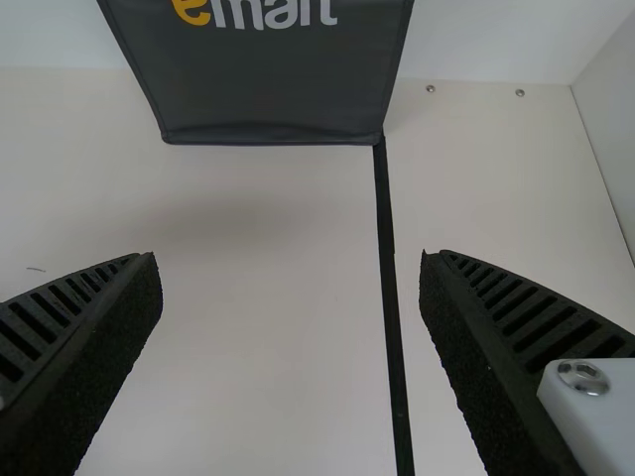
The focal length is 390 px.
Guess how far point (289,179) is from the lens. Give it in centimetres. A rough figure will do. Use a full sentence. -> The z-distance from the camera to point (289,179) is 51 centimetres.
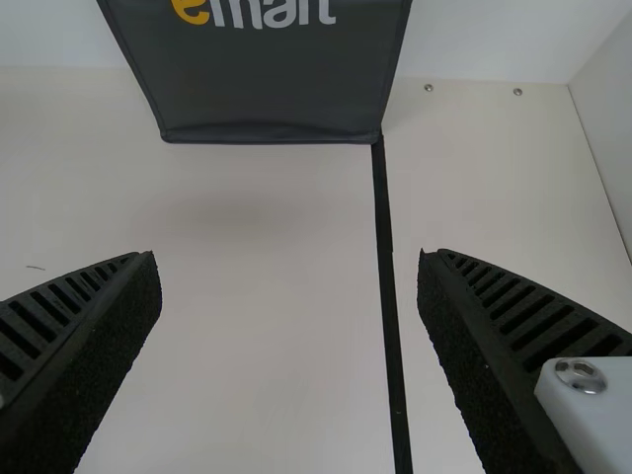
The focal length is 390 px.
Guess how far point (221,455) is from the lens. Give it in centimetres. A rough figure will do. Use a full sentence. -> The z-distance from the camera to point (221,455) is 37 centimetres.
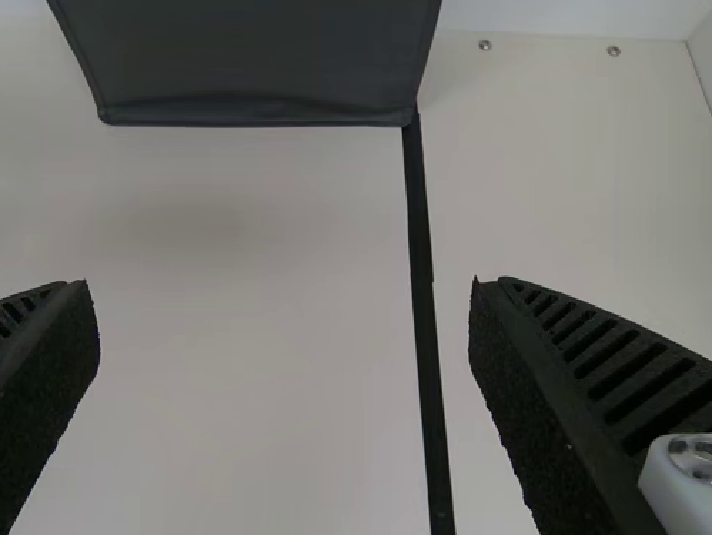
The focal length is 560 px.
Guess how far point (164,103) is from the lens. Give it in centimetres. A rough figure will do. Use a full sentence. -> The z-distance from the camera to point (164,103) is 50 centimetres.
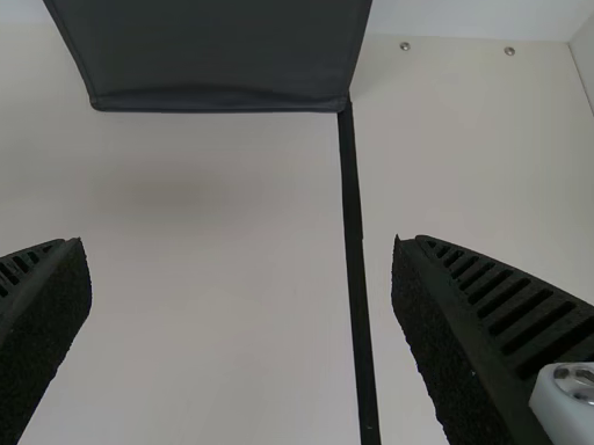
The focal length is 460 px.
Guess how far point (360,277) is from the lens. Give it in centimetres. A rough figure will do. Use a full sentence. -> The z-distance from the camera to point (360,277) is 46 centimetres.
